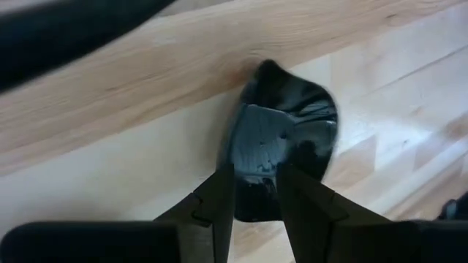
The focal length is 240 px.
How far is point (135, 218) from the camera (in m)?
0.14
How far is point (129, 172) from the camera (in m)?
0.12
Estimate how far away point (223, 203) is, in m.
0.07
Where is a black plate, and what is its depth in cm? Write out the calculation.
Location: (283, 128)
Opposite edges: (253, 221), (302, 78)
Size in the image = sqrt((302 - 253)**2 + (221 - 78)**2) = 151 px
Real size ~ 8.9 cm
Distance from the camera = focal length * real size / size in the image = 240 * 8.9 / 151 = 14.1 cm
